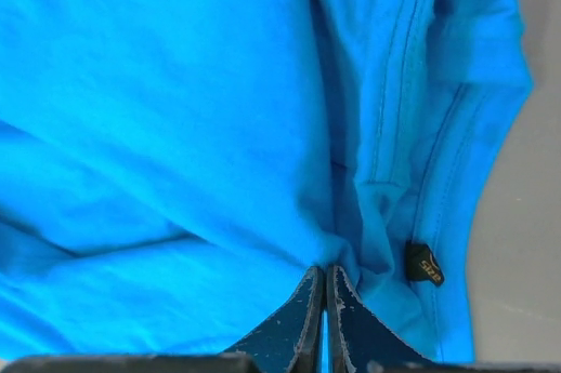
Operator: Find the true width of the small dark tag. Reply in plain English.
Robot: The small dark tag is approximately 1.3 cm in width.
Operator: how far away is the small dark tag from the camera in this shot
Reply in plain English.
Robot: The small dark tag sits 17.1 cm from the camera.
